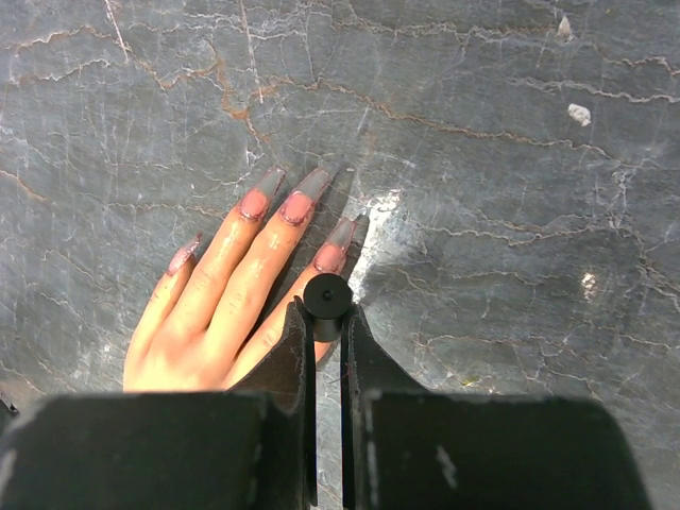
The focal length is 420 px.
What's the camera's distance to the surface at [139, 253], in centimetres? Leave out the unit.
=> 23.3
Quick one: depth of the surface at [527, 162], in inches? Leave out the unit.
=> 5.5
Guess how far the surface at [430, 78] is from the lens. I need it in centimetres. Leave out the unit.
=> 14.8
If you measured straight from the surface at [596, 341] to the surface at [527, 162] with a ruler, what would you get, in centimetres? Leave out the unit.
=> 6.5
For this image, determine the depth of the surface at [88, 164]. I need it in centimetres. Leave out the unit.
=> 24.1
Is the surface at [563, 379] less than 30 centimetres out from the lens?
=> Yes
